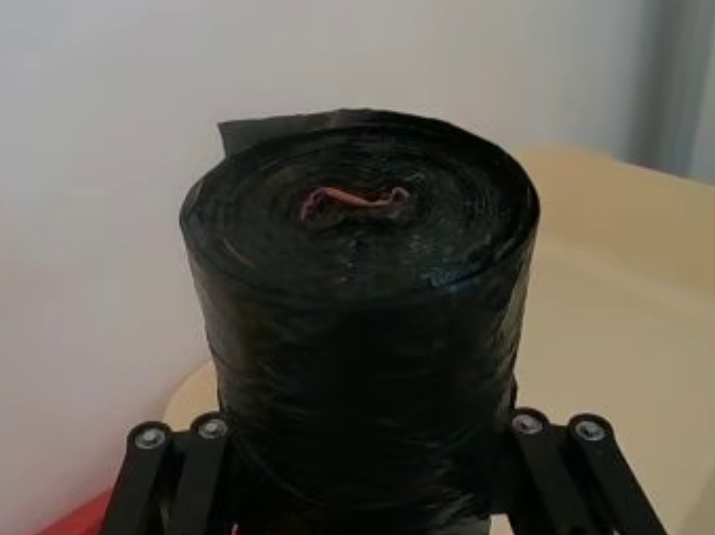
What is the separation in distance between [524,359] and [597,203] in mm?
139

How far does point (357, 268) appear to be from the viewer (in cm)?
11.6

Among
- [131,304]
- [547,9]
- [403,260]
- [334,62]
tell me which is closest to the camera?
[403,260]

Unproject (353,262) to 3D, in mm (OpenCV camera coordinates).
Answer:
(-1, -1, 116)

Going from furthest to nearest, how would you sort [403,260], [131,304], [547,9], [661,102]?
[661,102] > [547,9] > [131,304] > [403,260]

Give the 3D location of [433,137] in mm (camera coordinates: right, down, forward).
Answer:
(13, -22, 140)

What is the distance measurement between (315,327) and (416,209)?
0.03 metres

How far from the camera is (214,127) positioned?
40.8cm

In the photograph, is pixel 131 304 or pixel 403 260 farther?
pixel 131 304

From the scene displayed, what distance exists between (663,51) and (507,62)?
0.39 metres

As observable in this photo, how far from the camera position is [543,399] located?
52.7 centimetres

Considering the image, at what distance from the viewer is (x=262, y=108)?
1.430 ft

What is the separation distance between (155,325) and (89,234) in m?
0.07

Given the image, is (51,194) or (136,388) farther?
(136,388)

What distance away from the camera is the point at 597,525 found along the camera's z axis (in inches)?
5.53

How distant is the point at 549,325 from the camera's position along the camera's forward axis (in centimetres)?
58.6

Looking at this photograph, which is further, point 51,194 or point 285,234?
point 51,194

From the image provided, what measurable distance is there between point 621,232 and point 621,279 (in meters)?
0.04

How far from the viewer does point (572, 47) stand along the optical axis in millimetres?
760

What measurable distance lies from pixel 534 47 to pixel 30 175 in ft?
1.56

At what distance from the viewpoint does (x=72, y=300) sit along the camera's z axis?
357 mm

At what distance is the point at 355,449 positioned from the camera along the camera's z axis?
12.9 cm

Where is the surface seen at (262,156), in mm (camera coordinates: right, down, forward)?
(-16, -18, 137)
